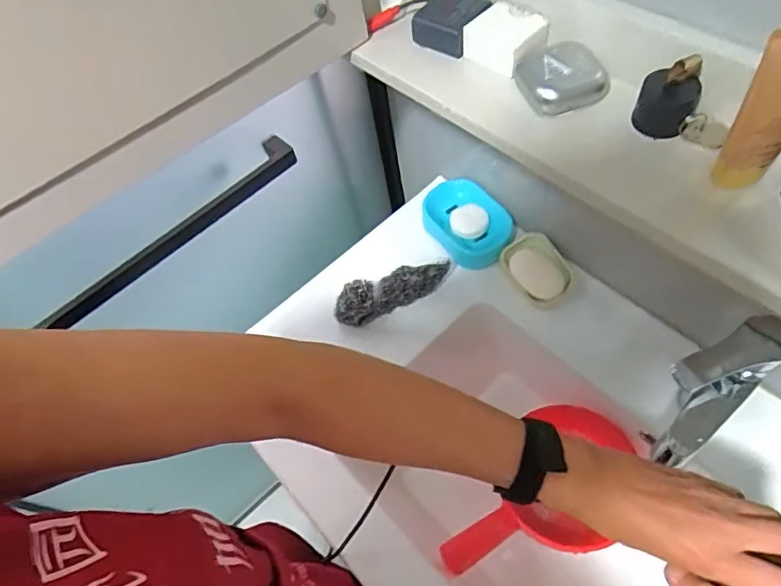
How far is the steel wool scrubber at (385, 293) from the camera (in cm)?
75.0
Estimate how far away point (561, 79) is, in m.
0.457
